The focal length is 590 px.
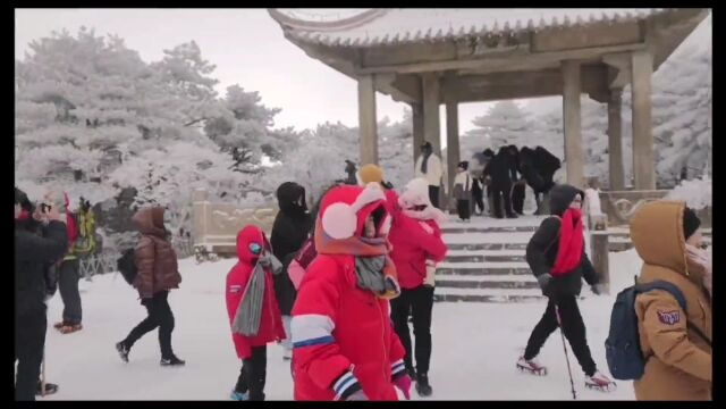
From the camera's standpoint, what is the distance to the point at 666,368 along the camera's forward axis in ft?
7.86

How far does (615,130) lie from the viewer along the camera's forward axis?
14336 millimetres

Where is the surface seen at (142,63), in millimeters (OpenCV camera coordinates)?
(-8831, -5652, 23609)

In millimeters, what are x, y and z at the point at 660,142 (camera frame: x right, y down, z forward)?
(12415, -2578, 24594)

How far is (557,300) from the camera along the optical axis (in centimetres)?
459

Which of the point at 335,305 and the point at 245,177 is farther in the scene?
the point at 245,177

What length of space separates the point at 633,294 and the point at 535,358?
2857 mm

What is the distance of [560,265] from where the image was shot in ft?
15.1

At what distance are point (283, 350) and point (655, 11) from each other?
27.6 feet

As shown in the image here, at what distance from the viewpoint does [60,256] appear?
3750mm

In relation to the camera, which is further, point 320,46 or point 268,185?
point 268,185

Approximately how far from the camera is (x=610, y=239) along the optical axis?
33.6ft

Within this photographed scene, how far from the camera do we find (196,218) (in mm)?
13445

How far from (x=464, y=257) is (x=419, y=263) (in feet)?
16.3

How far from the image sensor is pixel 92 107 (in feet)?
70.3

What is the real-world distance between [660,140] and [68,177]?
2330cm

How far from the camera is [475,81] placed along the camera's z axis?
14.4m

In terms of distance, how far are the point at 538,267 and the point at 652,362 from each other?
2.05m

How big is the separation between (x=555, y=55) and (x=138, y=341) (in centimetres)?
895

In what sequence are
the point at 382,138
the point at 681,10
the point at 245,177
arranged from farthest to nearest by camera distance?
1. the point at 382,138
2. the point at 245,177
3. the point at 681,10

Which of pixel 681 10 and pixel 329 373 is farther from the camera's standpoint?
pixel 681 10

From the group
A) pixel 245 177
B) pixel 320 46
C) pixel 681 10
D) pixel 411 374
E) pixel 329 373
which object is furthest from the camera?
pixel 245 177

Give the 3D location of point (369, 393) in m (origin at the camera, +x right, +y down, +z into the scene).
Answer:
(0.03, 0.81, 2.52)
